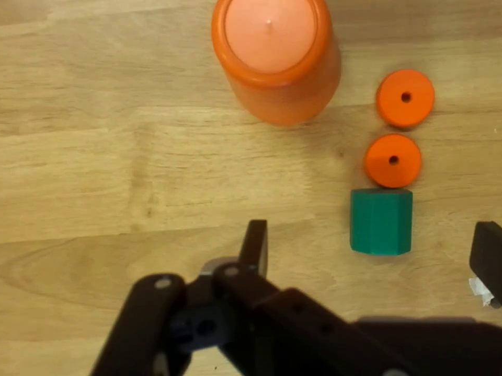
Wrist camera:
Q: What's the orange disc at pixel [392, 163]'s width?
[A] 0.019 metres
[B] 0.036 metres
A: B
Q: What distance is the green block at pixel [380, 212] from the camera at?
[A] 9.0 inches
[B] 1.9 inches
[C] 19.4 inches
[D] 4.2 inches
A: A
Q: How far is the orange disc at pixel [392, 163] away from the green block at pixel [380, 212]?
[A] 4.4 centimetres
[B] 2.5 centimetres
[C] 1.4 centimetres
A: A
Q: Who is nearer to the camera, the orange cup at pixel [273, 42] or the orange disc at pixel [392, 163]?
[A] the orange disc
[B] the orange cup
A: B
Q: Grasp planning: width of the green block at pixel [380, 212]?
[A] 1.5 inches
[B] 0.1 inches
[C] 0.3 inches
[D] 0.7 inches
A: A
